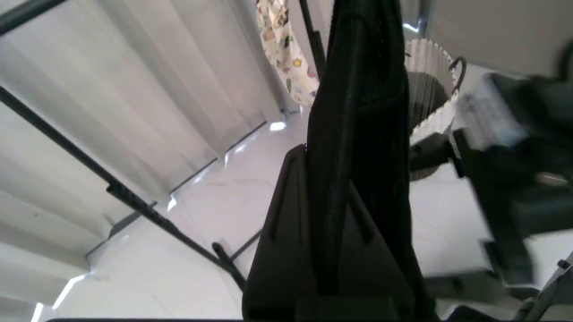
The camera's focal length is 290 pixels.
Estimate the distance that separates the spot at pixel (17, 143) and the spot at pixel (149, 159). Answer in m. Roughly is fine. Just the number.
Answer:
0.5
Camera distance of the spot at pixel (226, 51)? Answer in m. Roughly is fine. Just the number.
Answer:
1.4
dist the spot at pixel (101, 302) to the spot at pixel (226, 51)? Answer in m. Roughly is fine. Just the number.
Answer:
1.4
